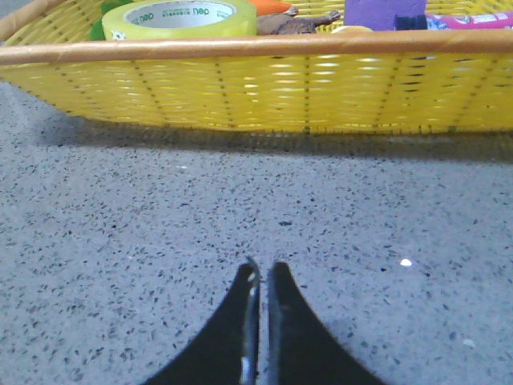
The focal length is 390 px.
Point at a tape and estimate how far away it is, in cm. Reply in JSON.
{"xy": [178, 18], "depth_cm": 32.7}
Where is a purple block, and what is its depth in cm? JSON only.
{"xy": [385, 14], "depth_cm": 30.8}
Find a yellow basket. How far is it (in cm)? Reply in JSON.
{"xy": [265, 87], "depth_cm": 21.1}
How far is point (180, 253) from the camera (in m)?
0.181
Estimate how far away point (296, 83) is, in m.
0.206
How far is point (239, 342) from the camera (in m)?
0.074
